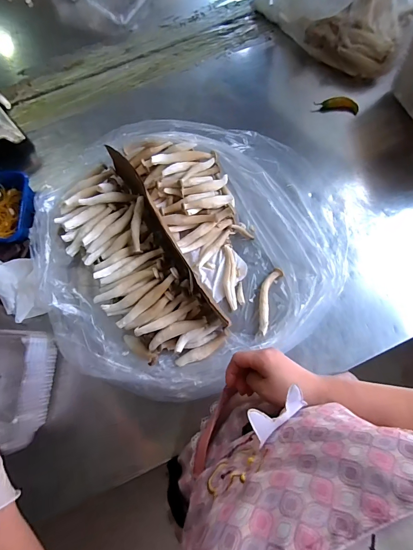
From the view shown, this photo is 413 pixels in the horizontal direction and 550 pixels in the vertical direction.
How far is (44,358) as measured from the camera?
1.792 ft

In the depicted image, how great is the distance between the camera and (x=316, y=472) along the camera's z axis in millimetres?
245

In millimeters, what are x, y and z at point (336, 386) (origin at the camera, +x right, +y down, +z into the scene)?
(156, 133, 397)

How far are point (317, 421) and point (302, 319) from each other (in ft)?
0.88

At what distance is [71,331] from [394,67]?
829mm

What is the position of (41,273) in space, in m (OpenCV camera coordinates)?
(-0.275, -0.005, 0.560)

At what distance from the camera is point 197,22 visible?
0.73m

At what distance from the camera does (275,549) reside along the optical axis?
21.5cm

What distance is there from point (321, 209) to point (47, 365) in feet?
1.87

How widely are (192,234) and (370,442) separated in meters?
0.44

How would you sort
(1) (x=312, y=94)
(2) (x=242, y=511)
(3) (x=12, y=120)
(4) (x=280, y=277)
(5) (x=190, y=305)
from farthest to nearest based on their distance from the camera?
(1) (x=312, y=94) → (3) (x=12, y=120) → (4) (x=280, y=277) → (5) (x=190, y=305) → (2) (x=242, y=511)

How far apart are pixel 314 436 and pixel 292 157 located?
53.2cm

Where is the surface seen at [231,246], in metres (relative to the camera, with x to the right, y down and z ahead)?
(0.048, -0.057, 0.625)

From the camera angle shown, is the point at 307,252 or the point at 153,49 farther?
the point at 153,49

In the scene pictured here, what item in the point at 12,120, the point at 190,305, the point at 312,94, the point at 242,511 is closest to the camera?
the point at 242,511

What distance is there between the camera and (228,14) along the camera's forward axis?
72.5 centimetres

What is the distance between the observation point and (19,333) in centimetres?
53.3

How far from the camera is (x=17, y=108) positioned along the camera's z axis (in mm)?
700

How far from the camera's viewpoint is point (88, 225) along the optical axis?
0.58 m

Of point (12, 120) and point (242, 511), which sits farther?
point (12, 120)

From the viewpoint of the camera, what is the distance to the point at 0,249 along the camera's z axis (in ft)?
2.02

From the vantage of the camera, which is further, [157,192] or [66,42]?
[66,42]

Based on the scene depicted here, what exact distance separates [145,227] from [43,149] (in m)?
0.33
